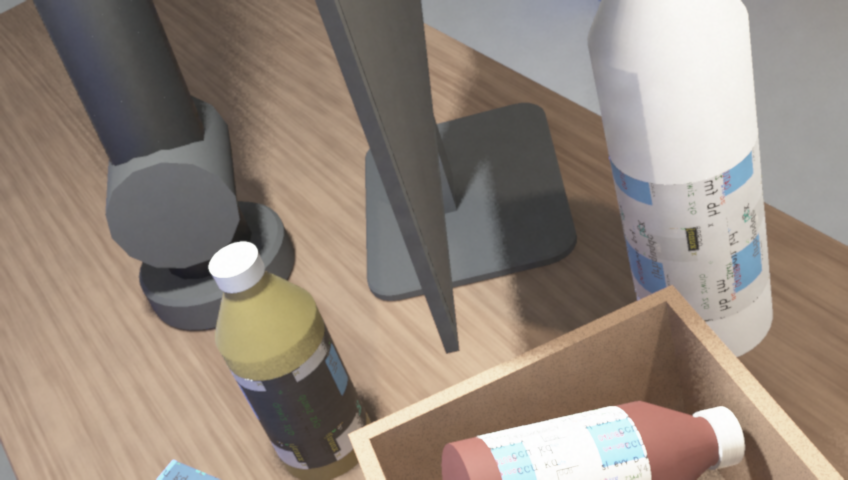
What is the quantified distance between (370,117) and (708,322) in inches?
11.82

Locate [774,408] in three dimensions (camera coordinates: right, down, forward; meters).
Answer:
(0.172, 0.083, 0.522)

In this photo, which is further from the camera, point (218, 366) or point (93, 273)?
point (93, 273)

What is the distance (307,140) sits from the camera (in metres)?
1.048

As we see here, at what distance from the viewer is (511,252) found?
82.8 cm

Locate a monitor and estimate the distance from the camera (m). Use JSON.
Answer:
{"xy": [478, 171], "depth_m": 0.918}

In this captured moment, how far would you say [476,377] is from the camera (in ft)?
1.935

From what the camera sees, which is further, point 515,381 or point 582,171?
point 582,171

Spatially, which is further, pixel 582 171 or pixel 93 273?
pixel 93 273

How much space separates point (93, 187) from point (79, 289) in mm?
163

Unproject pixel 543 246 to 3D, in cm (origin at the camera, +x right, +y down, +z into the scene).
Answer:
(9.2, 0.5, 82.4)

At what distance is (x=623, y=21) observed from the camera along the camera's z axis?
569 mm

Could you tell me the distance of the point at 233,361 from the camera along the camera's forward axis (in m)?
0.652

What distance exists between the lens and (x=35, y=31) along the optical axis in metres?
1.435

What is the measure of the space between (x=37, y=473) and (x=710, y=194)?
1.739 ft

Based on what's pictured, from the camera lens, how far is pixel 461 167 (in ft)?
3.049

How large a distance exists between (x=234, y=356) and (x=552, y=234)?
29.2 cm

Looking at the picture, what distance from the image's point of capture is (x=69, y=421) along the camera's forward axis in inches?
32.79
